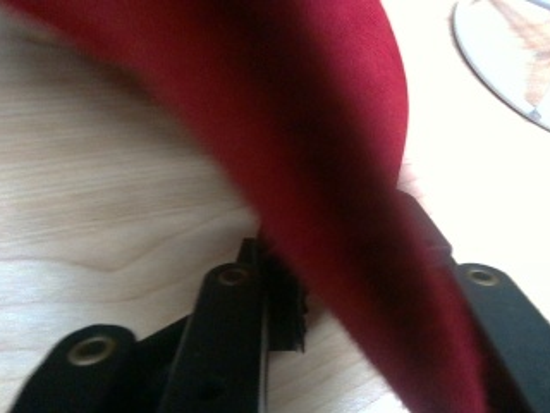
i need the depth for point [519, 179]
(1) 69.4 centimetres
(2) 33.3 centimetres
(3) 16.0 centimetres
Answer: 3
Of point [2, 286] and point [408, 26], is the latter farther from the camera?
(1) No
(2) Yes
Answer: 2
How far away from the viewer does point [528, 231] sit?
(1) 14.7 centimetres
(2) 81.2 centimetres
(3) 26.0 centimetres
(4) 46.0 centimetres
Answer: 1
Can you tell how far point [157, 102] is from the camera?
(1) 32.2 centimetres
(2) 15.4 centimetres
(3) 7.4 centimetres
Answer: 2
Depth reading at point [421, 166]?
(1) 29.4 centimetres
(2) 15.6 centimetres
Answer: 2
How far away does point [119, 157] sit from the point where this was shot?
(1) 13.9 centimetres
(2) 9.2 centimetres
Answer: 1
